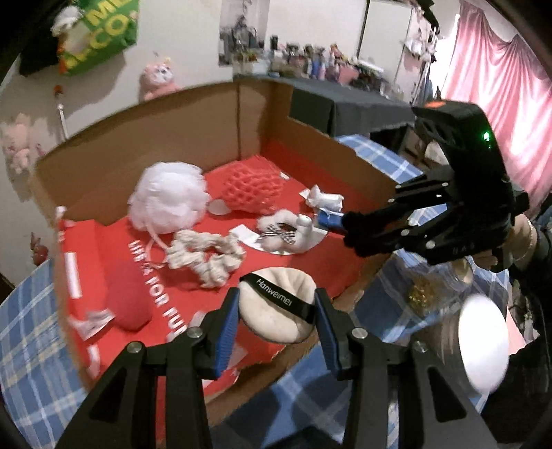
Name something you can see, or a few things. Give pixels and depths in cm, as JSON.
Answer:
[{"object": "cream powder puff", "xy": [276, 304], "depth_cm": 10.9}]

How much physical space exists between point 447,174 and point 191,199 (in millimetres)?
272

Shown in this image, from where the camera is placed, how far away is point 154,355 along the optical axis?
0.213 ft

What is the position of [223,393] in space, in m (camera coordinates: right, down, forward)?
(-0.040, 0.116, 0.126)

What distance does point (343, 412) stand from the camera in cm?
13.2

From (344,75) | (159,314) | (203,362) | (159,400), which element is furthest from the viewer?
(344,75)

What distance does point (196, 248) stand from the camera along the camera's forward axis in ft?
0.61

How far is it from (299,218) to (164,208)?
147 mm

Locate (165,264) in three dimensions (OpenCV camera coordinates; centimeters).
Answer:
(-11.8, 2.6, 20.1)

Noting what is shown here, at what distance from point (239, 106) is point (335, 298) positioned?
0.914 feet

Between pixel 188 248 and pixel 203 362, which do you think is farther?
pixel 188 248

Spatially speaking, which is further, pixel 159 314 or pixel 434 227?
pixel 159 314

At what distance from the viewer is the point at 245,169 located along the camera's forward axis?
22.2cm

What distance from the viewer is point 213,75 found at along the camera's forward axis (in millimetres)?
834

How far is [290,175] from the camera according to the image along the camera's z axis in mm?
323

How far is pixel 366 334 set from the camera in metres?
0.07

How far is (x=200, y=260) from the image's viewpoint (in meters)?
0.18

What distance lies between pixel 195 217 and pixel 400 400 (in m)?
0.23
